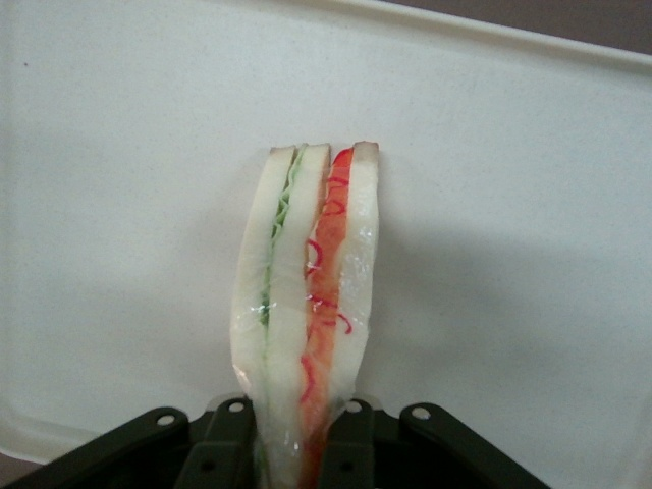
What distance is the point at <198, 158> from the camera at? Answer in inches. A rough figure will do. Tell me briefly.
7 inches, roughly.
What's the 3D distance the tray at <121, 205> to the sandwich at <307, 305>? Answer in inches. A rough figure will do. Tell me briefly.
Estimated: 5 inches.
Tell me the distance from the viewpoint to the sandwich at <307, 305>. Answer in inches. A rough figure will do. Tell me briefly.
Estimated at 5 inches.
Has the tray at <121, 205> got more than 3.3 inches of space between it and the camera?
Yes
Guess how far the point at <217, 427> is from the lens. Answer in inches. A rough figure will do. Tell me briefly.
Estimated at 4 inches.
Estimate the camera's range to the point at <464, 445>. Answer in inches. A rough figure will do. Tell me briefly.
Estimated at 4 inches.
